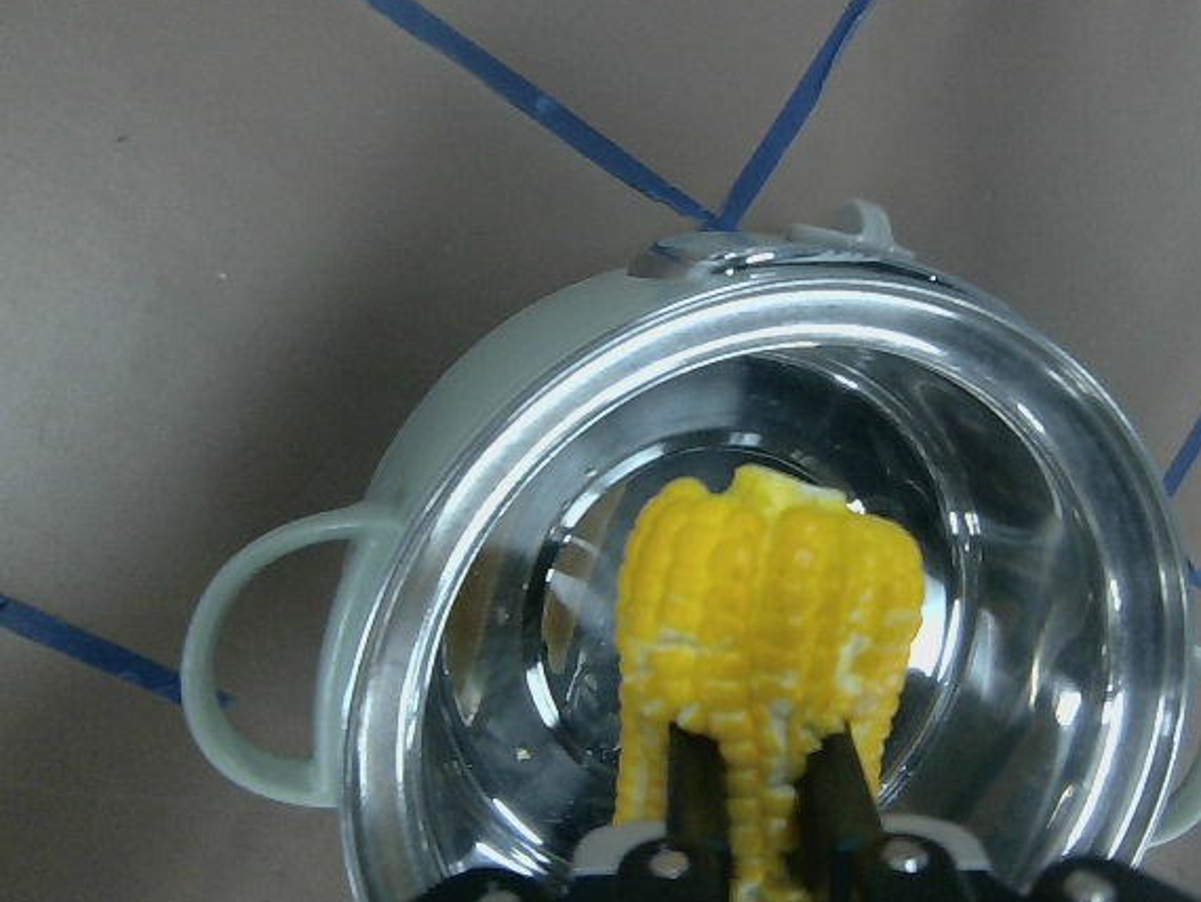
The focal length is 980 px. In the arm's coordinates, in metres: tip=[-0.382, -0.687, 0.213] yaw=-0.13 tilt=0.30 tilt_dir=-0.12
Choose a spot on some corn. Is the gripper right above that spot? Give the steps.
Corn: pixel (770, 603)
Where the gripper would land: (567, 550)
Error right in the image ≈ 0.000 m
Error up in the image ≈ 0.032 m, ignoring height (the point only appears below the landing spot because of the viewpoint)
Image right, in the arm's axes = (cos(yaw), sin(yaw)) = (cos(-0.13), sin(-0.13)) = (0.992, -0.130)
Image up, in the arm's axes = (-sin(yaw), cos(yaw)) = (0.130, 0.992)
Move = error right · image right + error up · image up = 0.000 · (0.992, -0.130) + 0.032 · (0.130, 0.992) = (0.004, 0.032) m
Goal = tip + move = (-0.382, -0.687) + (0.004, 0.032) = (-0.378, -0.655) m
Length of the move = √(0.004² + 0.032²) = 0.032 m
Lined up (within 0.02 m)? 0.032 ≥ 0.02, so no
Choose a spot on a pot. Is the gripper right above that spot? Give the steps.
Pot: pixel (1069, 679)
Where the gripper would land: (567, 550)
Error right in the image ≈ 0.149 m
Error up in the image ≈ -0.041 m
Image right, in the arm's axes = (cos(yaw), sin(yaw)) = (cos(-0.13), sin(-0.13)) = (0.992, -0.130)
Image up, in the arm's axes = (-sin(yaw), cos(yaw)) = (0.130, 0.992)
Move = error right · image right + error up · image up = 0.149 · (0.992, -0.130) + (-0.041) · (0.130, 0.992) = (0.142, -0.060) m
Goal = tip + move = (-0.382, -0.687) + (0.142, -0.060) = (-0.240, -0.747) m
Length of the move = √(0.142² + (-0.060)²) = 0.154 m
Lined up (within 0.02 m)? 0.154 ≥ 0.02, so no
